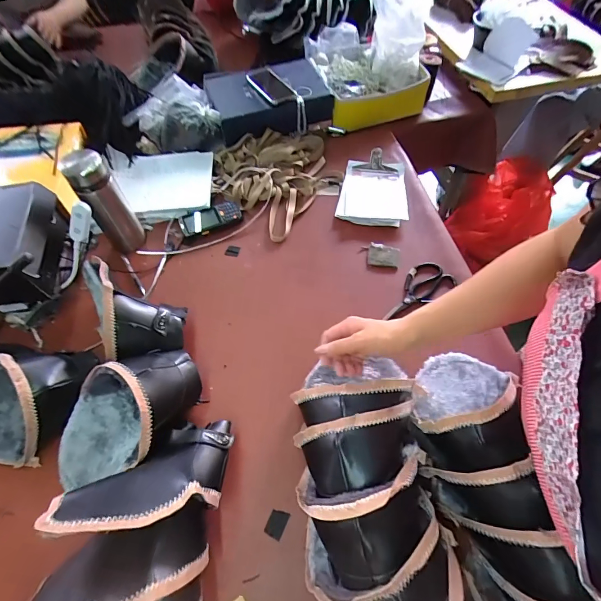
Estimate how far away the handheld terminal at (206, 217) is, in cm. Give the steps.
Endpoints: (181, 229), (240, 208)
Actual span ≈ 15.5 cm
Apparent span = √((240 - 181)² + (229 - 208)²) = 63 px
Focal length ≈ 360 px
Depth = focal length · actual span / apparent span = 360 · 15.5 / 63 = 88.6 cm
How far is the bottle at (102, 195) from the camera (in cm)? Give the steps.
Endpoints: (72, 151), (140, 248)
Actual span ≈ 26.0 cm
Apparent span = √((140 - 72)² + (248 - 151)²) = 118 px
Depth = focal length · actual span / apparent span = 360 · 26.0 / 118 = 79.3 cm
